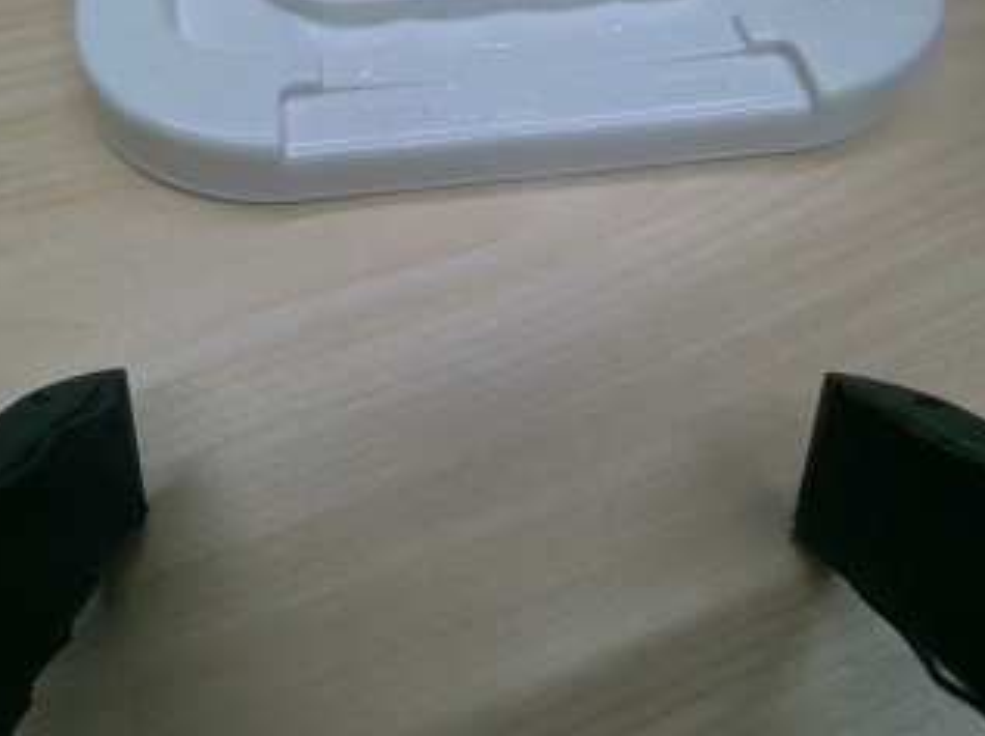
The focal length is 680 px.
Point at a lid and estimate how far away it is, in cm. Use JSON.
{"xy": [498, 85], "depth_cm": 11.9}
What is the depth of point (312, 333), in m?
0.109
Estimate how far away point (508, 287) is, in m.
0.113
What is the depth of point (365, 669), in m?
0.088
